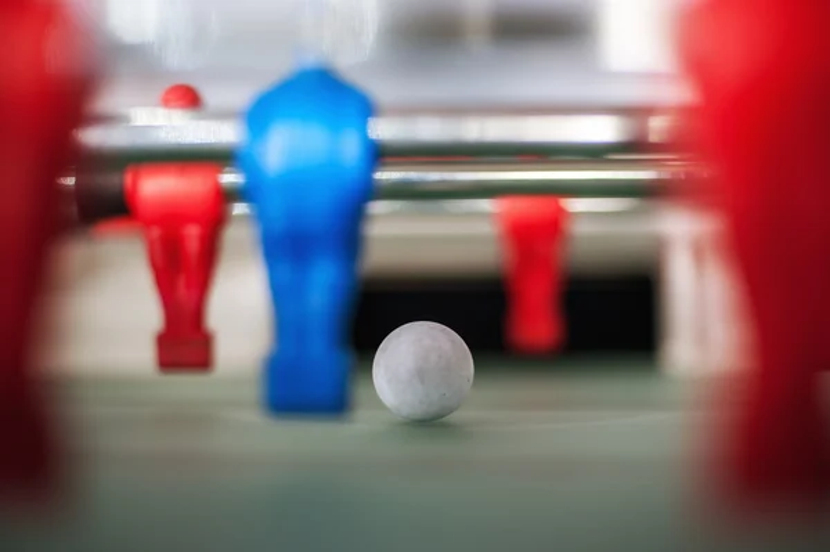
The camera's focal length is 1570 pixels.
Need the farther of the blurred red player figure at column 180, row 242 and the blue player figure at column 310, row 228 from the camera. blurred red player figure
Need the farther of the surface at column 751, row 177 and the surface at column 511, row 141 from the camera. surface at column 511, row 141
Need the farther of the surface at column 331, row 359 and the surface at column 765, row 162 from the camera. surface at column 331, row 359
